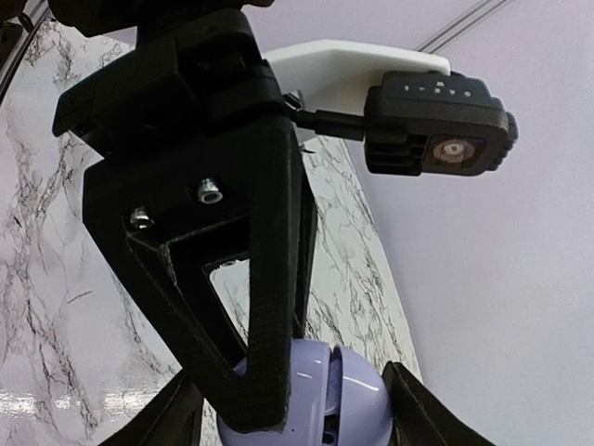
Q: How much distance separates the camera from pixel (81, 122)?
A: 0.072 meters
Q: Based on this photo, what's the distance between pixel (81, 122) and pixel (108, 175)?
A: 0.017 meters
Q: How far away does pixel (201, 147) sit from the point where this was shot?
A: 0.077 meters
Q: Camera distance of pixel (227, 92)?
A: 0.077 meters
